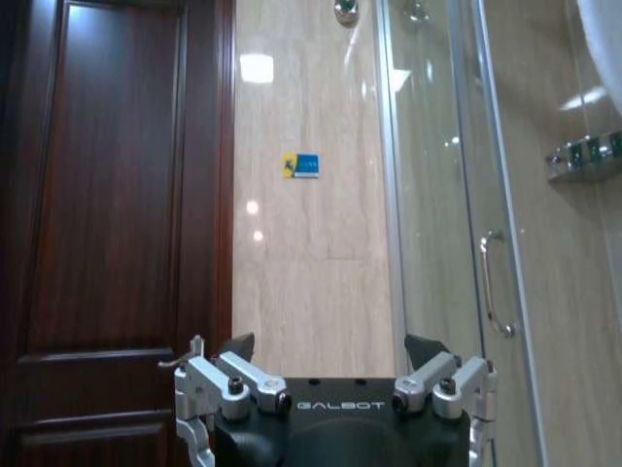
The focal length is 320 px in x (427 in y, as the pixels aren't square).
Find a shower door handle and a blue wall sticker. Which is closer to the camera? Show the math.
Shower door handle: pixel (488, 283), depth ~ 61.7 cm
Blue wall sticker: pixel (301, 165), depth ~ 104.9 cm
Compare the depths: 61.7 < 104.9
Closer: shower door handle
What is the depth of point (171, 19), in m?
1.169
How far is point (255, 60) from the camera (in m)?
1.087
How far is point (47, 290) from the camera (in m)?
0.957
